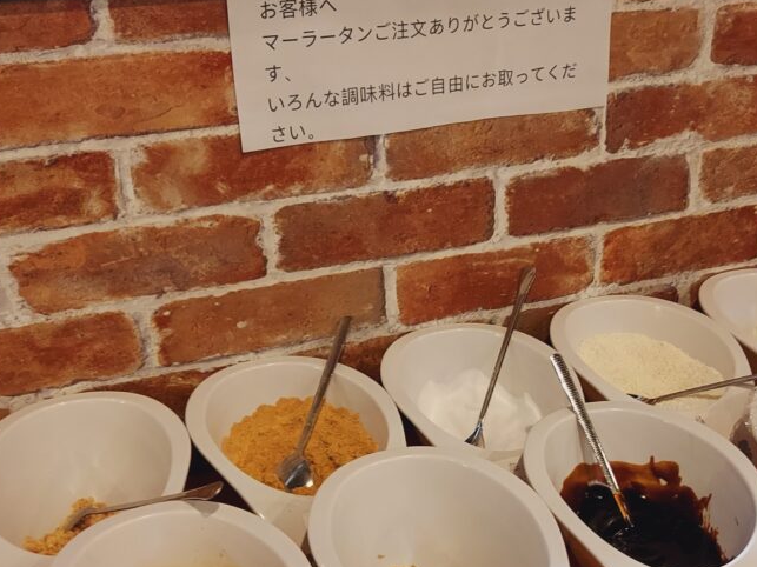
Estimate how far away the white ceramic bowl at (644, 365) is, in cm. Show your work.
Edges: (549, 327), (751, 392)
Real span across the line of sight ≈ 17.3 cm
Span in the image = sqrt((751 - 549)^2 + (392 - 327)^2) = 212 px
Focal length ≈ 1090 px
Depth = focal length * real span / span in the image = 1090 * 17.3 / 212 = 88.9 cm
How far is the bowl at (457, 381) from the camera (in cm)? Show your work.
Edges: (382, 386), (559, 386)
Real span across the line of sight ≈ 12.9 cm
Span in the image = 559 - 382 = 177 px
Depth = focal length * real span / span in the image = 1090 * 12.9 / 177 = 79.4 cm
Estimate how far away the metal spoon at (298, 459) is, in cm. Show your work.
Edges: (342, 317), (300, 490)
Real span across the line of sight ≈ 12.7 cm
Span in the image = sqrt((342 - 300)^2 + (490 - 317)^2) = 178 px
Depth = focal length * real span / span in the image = 1090 * 12.7 / 178 = 77.8 cm
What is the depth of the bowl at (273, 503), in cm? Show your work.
Edges: (187, 401), (307, 527)
Real span across the line of sight ≈ 12.6 cm
Span in the image = sqrt((307 - 187)^2 + (527 - 401)^2) = 174 px
Depth = focal length * real span / span in the image = 1090 * 12.6 / 174 = 78.9 cm
